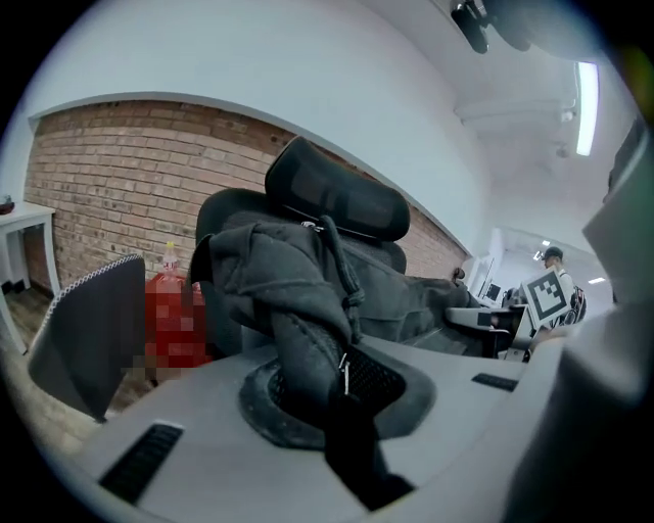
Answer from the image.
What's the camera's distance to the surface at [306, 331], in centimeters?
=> 7.6cm.
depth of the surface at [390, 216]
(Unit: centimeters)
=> 35.5cm.
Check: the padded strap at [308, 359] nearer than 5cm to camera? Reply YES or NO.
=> NO.
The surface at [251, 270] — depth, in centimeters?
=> 9.0cm.
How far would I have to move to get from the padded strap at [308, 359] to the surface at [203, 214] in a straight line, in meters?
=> 0.242m.
